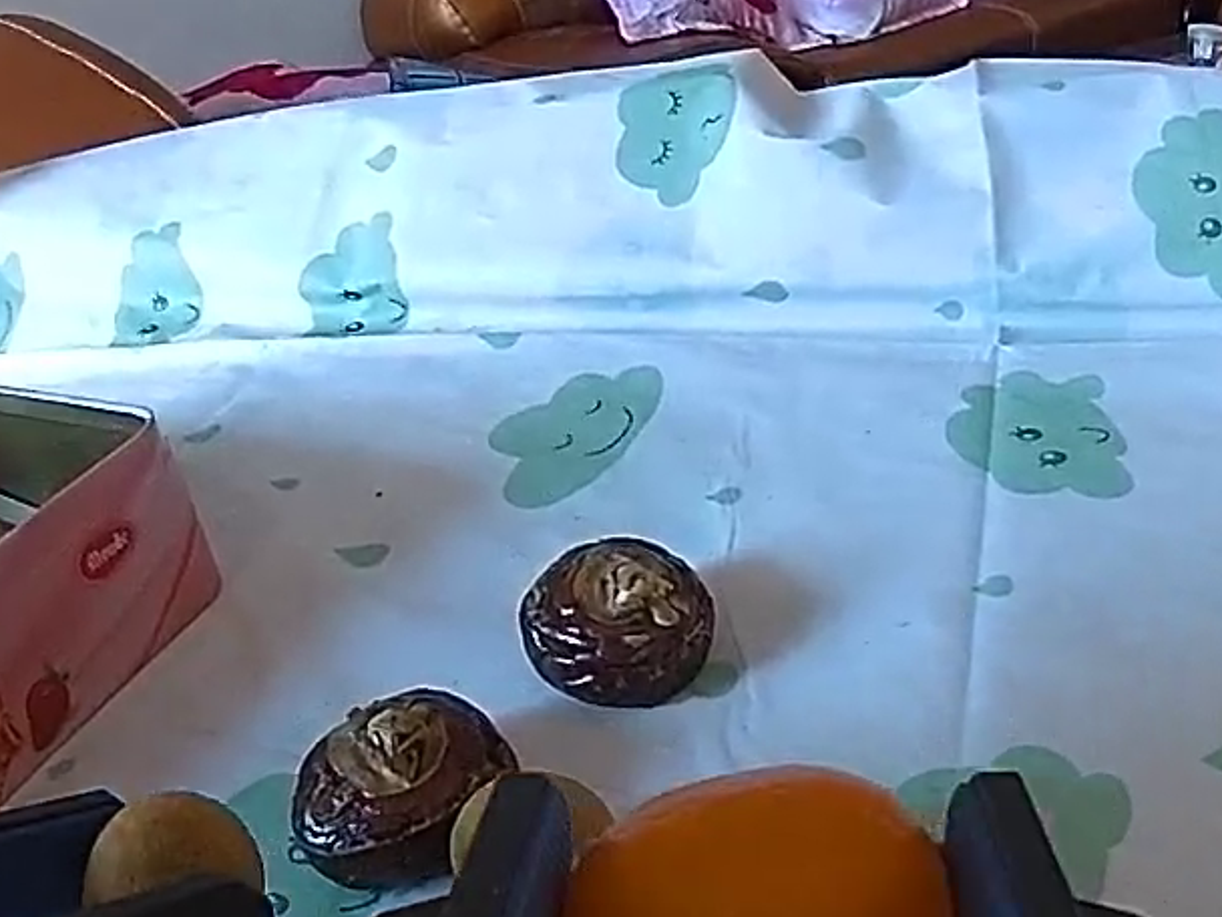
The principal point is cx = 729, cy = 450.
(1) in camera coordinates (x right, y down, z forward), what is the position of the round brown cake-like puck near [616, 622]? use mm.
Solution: -25, 26, 234
